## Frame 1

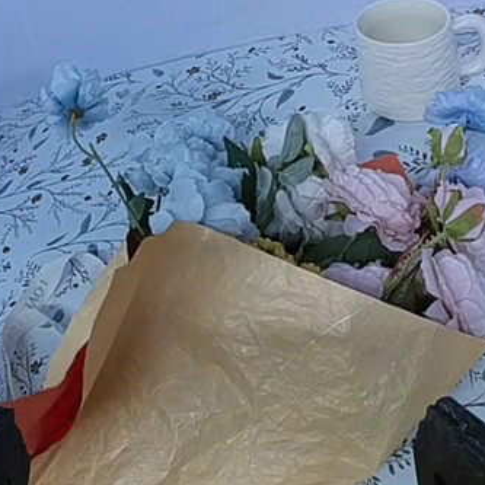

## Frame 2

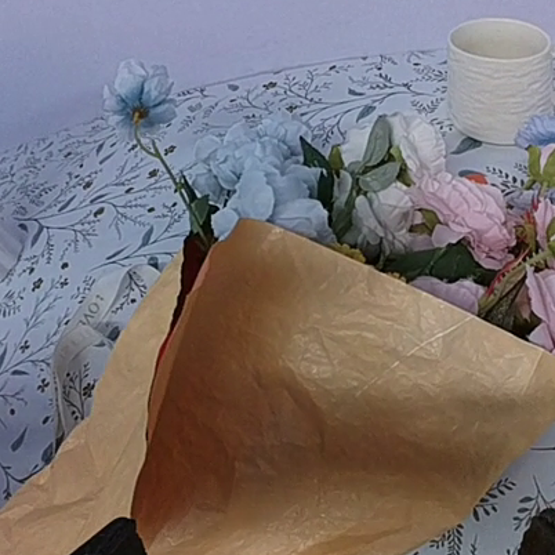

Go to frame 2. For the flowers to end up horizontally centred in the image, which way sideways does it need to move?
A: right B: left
B
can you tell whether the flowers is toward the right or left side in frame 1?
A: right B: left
A
